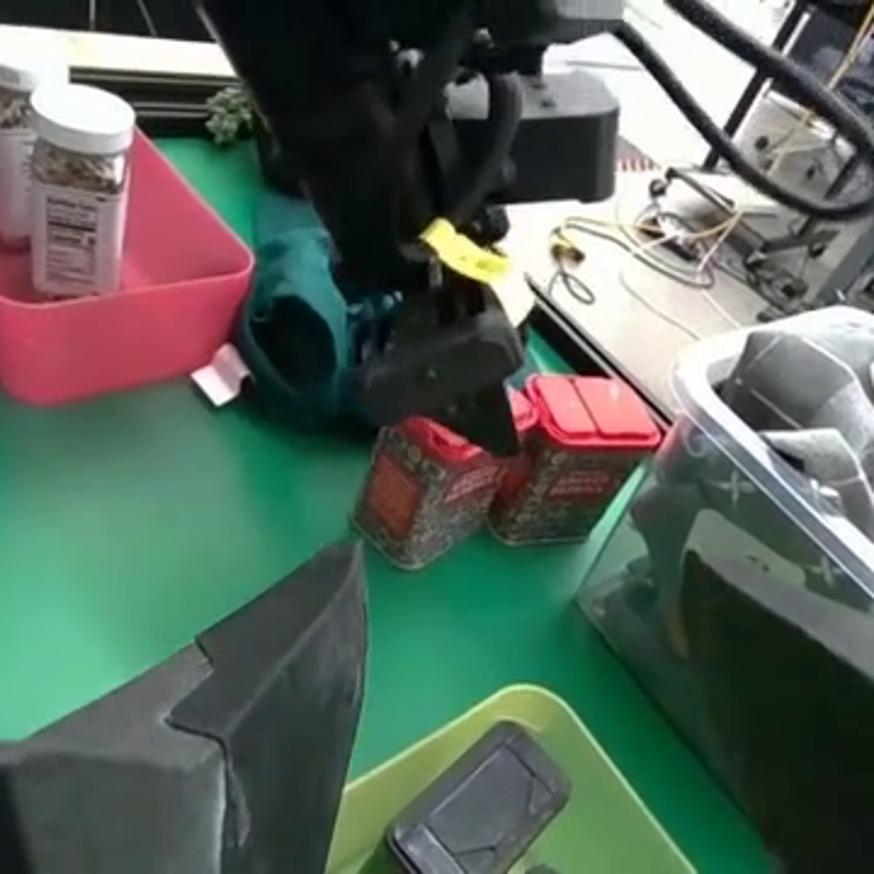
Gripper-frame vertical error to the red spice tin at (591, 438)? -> down: 3.0 in
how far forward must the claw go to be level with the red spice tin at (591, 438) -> 10.1 in
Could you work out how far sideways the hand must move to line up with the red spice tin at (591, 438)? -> right: 2.0 in
